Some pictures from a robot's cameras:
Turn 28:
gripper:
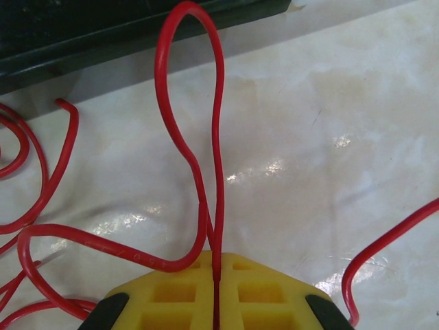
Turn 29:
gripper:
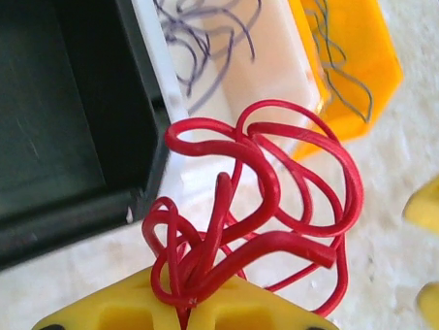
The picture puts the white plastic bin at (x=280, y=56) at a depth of 0.26 metres.
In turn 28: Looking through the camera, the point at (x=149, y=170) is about 0.10 metres away.
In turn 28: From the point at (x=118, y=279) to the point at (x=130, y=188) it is 0.03 metres.
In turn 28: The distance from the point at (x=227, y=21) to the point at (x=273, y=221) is 0.07 metres.
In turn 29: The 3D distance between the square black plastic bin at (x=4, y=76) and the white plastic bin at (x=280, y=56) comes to 0.18 metres.
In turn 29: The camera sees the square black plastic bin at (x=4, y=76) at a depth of 0.21 metres.
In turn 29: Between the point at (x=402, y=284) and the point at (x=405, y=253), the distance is 0.03 metres.
